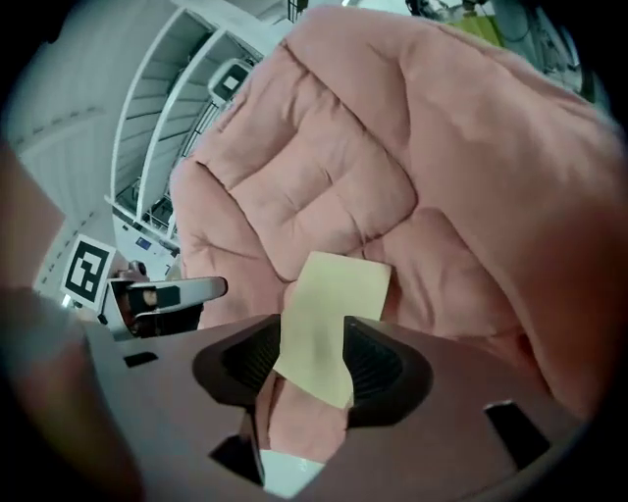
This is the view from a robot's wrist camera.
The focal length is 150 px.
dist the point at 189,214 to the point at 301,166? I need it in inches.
Roughly 11.7 inches in a straight line.
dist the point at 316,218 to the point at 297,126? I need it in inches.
Roughly 8.0 inches in a straight line.
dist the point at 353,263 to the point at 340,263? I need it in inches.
Roughly 0.9 inches in a straight line.
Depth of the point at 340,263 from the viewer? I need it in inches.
Maybe 10.1 inches.
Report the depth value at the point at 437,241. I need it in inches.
6.9 inches from the camera.
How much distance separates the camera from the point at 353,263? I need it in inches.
Somewhere near 9.6 inches.
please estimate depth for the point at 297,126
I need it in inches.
Around 10.2 inches.
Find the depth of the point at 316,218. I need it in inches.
Estimated at 12.4 inches.
